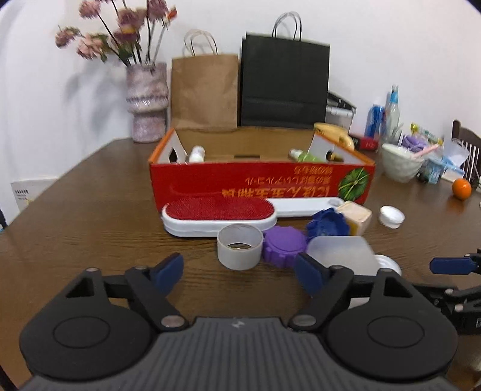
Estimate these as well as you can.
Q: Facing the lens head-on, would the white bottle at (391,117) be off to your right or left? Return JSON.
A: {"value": "left"}
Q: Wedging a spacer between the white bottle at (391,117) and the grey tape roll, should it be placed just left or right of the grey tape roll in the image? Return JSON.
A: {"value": "right"}
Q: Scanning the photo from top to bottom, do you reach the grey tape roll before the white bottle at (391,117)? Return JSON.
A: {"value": "no"}
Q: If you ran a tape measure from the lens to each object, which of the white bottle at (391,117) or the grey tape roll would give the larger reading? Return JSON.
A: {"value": "the white bottle"}
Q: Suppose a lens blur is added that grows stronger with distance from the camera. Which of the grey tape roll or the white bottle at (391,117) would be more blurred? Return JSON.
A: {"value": "the white bottle"}
